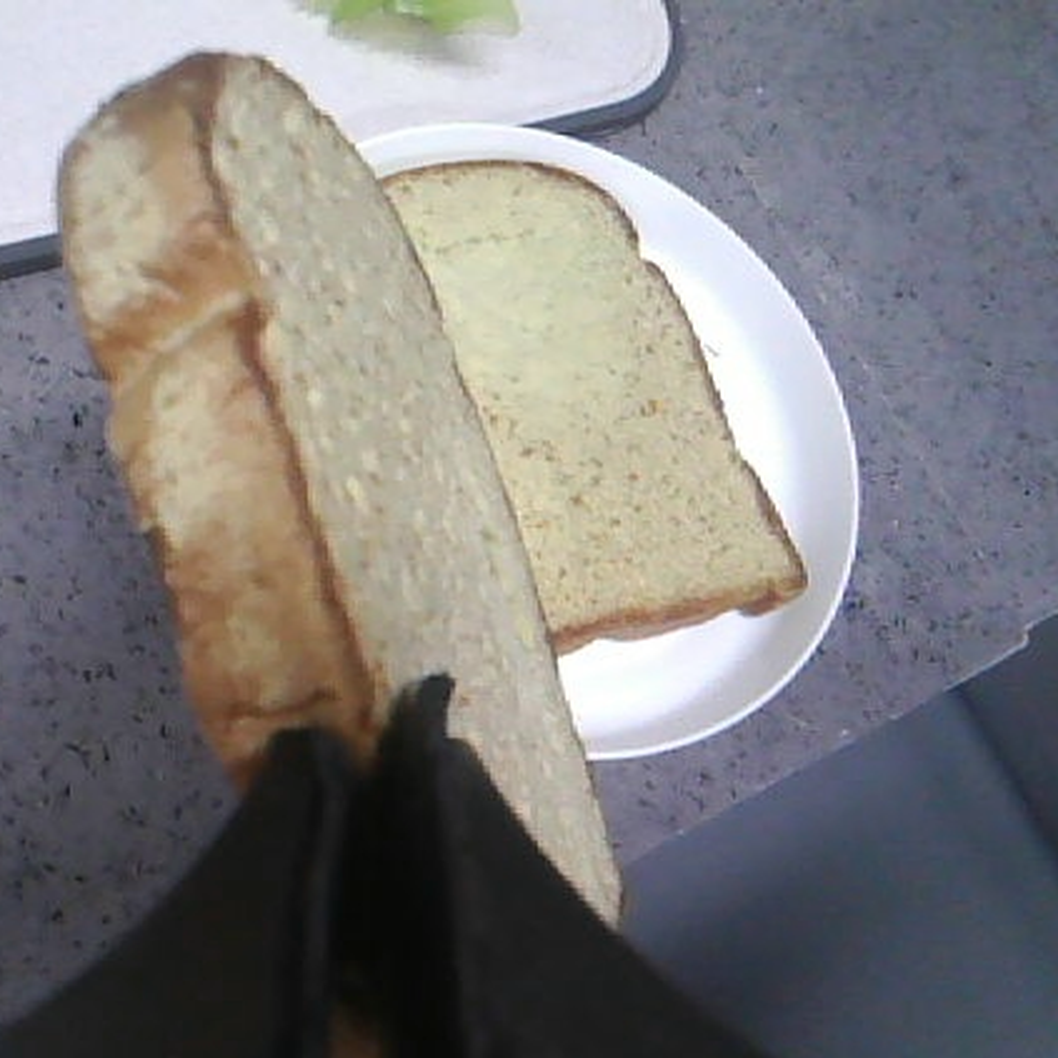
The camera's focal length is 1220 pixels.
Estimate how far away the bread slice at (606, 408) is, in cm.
34.4
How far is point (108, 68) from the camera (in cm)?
34.2
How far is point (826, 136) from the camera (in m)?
0.420
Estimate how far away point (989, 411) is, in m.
0.394
